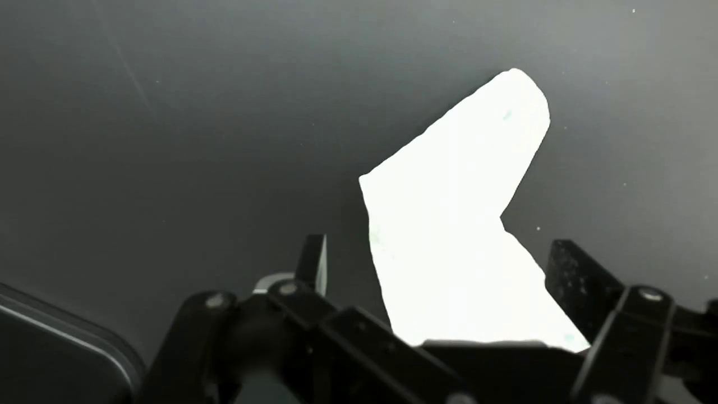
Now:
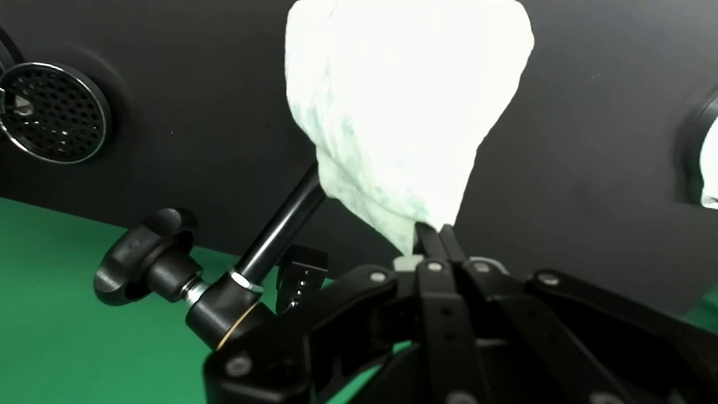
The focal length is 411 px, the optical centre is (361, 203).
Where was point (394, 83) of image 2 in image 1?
out of view
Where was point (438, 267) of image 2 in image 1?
on the gripper
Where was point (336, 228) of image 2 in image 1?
out of view
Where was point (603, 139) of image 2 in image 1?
out of view
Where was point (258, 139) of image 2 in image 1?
out of view
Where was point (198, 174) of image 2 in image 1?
out of view
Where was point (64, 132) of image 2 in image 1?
out of view
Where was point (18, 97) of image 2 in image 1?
out of view
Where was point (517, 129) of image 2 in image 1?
out of view
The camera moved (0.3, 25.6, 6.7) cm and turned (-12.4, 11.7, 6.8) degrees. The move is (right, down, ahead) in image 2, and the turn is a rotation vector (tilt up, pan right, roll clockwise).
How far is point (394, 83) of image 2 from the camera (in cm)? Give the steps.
Match in image 1: out of view, so can't triangulate
Estimated depth ≈ 16.9 cm
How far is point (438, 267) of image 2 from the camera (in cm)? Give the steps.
Match in image 1: it moves with the camera, so can't triangulate
Estimated depth ≈ 12.7 cm
